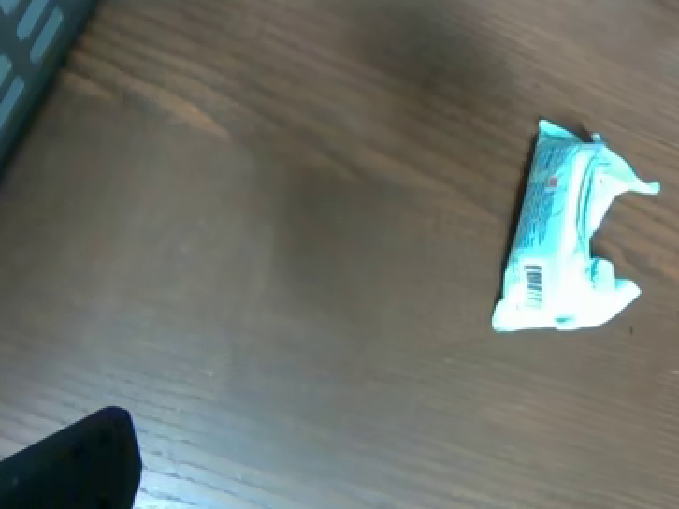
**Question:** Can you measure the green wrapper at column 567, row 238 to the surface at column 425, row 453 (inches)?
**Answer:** Roughly 5.5 inches

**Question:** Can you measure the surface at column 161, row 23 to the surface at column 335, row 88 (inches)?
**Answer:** Roughly 4.0 inches

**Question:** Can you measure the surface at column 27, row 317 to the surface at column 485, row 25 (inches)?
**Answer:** Roughly 12.0 inches

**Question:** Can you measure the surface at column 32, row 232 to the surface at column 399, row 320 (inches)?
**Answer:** Roughly 7.6 inches

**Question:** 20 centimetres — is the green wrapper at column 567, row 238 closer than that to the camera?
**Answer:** Nope

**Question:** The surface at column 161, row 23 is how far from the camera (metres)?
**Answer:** Roughly 0.350 metres

